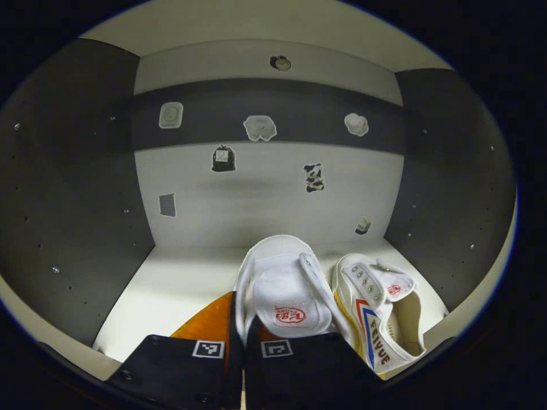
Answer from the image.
**Question:** From pixel (106, 258), how far is pixel (182, 204)?
[A] 166 mm
[B] 116 mm
**Answer:** A

**Question:** Check if pixel (106, 258) is closer to camera than pixel (113, 194).
[A] No
[B] Yes
**Answer:** B

**Question:** Depth of pixel (244, 210) from the viewer?
[A] 637 mm
[B] 306 mm
**Answer:** B

**Question:** Guess how far pixel (368, 253) is from the lens.
[A] 164 mm
[B] 335 mm
**Answer:** B

**Question:** Pixel (182, 204) — depth?
[A] 284 mm
[B] 606 mm
**Answer:** A

**Question:** How far is it from pixel (368, 253) over to pixel (113, 194)?
[A] 255 mm
[B] 472 mm
[C] 874 mm
[D] 138 mm
**Answer:** B

**Question:** Are the camera and pixel (326, 81) separated by more than 130 mm?
[A] No
[B] Yes
**Answer:** B

